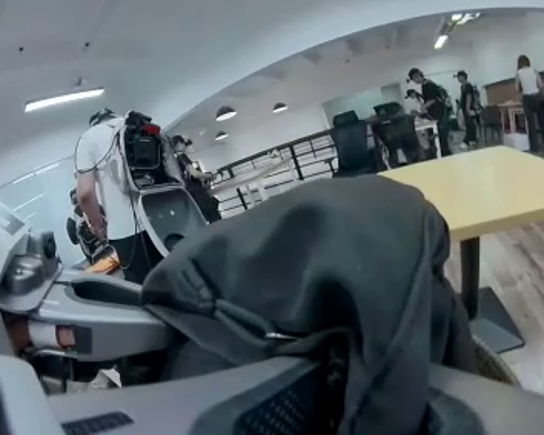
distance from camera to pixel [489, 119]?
About 343.0 centimetres.
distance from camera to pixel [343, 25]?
About 251.3 centimetres.
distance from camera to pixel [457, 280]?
About 102.0 centimetres.
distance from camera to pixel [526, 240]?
About 95.1 centimetres.
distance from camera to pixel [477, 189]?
About 46.8 centimetres.
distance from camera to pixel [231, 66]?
About 344.0 centimetres.
